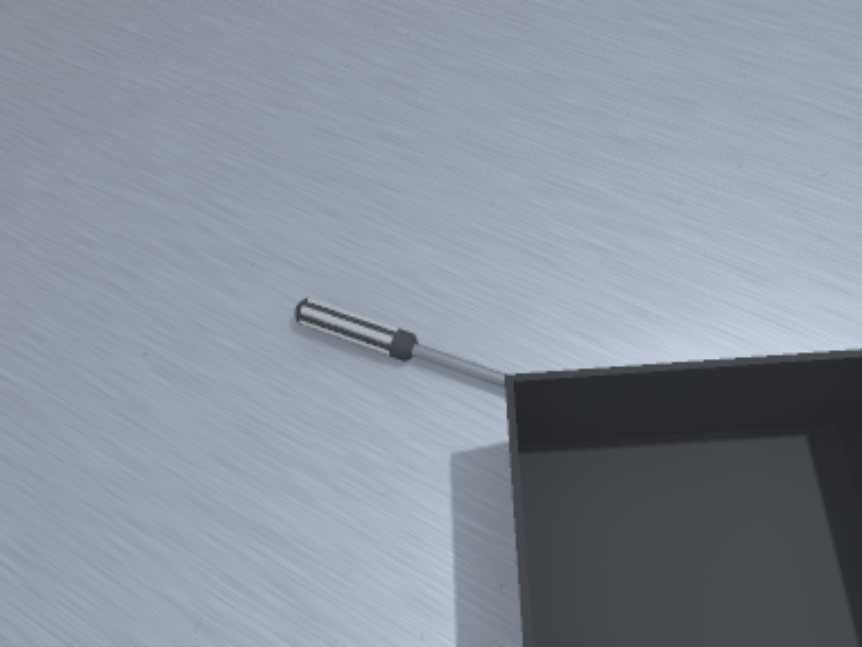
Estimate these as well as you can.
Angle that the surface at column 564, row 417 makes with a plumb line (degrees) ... 0
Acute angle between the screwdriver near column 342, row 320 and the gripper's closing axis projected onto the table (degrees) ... 25
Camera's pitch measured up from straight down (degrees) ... 32
